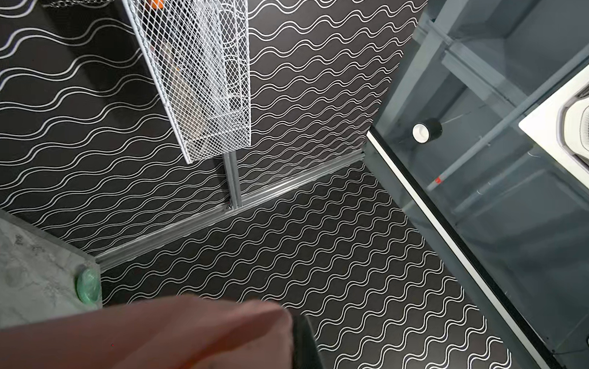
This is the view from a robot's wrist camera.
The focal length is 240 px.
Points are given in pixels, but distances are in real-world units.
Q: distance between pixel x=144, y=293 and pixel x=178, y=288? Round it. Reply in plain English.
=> Measured point to point, pixel x=144, y=293 and pixel x=178, y=288 are 9 cm apart.
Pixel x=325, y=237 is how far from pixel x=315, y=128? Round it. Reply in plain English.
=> As the crow flies, pixel x=315, y=128 to pixel x=325, y=237 is 33 cm.
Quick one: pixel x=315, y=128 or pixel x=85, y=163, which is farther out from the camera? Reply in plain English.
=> For pixel x=85, y=163 versus pixel x=315, y=128, the deeper object is pixel x=315, y=128.
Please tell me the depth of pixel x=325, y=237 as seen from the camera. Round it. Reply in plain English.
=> Pixel x=325, y=237 has a depth from the camera of 80 cm.
